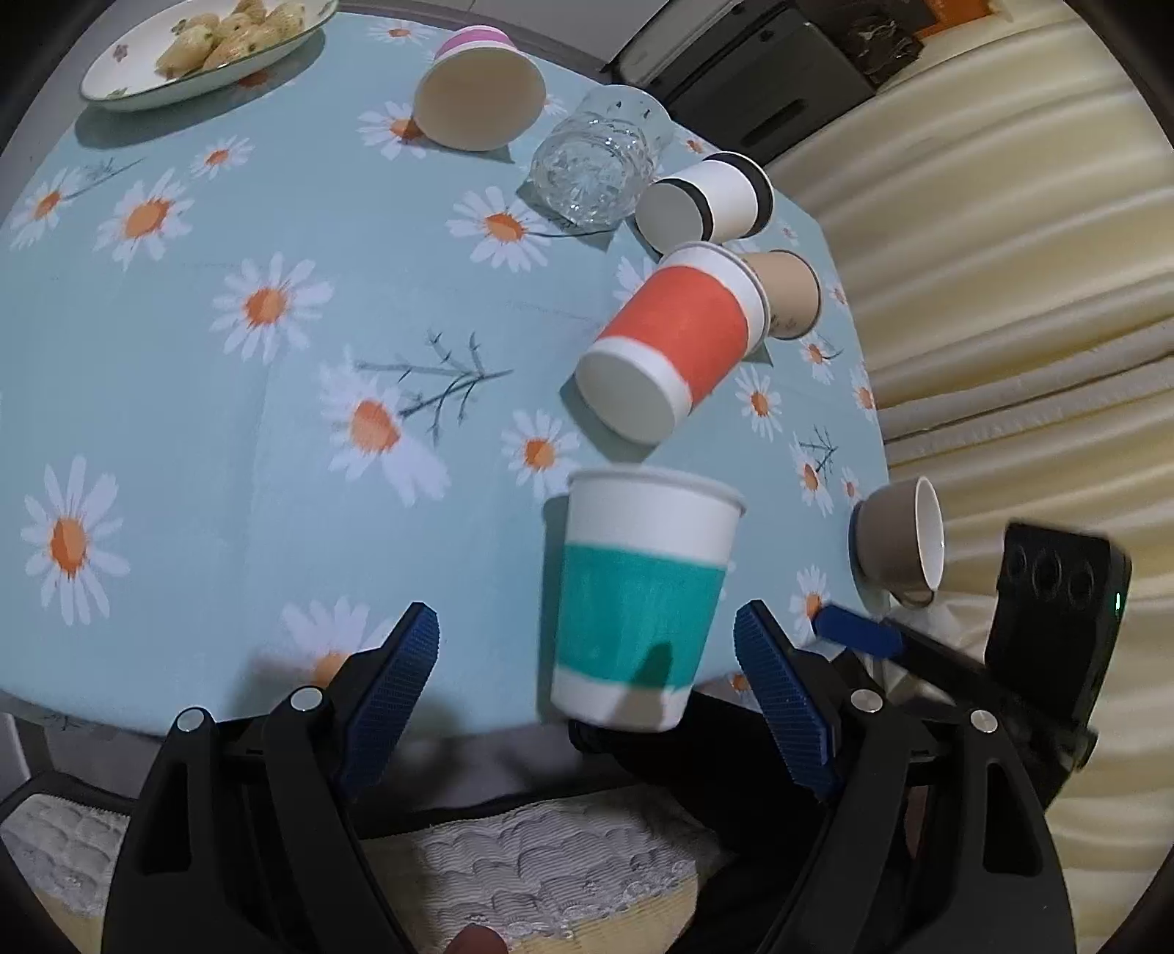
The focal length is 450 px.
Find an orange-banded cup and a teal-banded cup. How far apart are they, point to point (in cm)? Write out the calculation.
Orange-banded cup: at (698, 312), depth ≈ 19.1 cm
Teal-banded cup: at (650, 534), depth ≈ 15.1 cm
Difference across the image ≈ 10.0 cm
Depth difference = 19.1 − 15.1 = 4.0 cm
Distance = √(difference across the image² + depth difference²) = √(10.0² + 4.0²) = 10.8 cm
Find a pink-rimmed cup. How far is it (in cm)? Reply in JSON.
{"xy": [462, 117], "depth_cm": 18.6}
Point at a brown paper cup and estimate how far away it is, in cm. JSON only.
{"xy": [789, 279], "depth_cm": 25.6}
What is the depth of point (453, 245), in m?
0.198
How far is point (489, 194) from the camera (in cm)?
21.5
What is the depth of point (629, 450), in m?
0.233
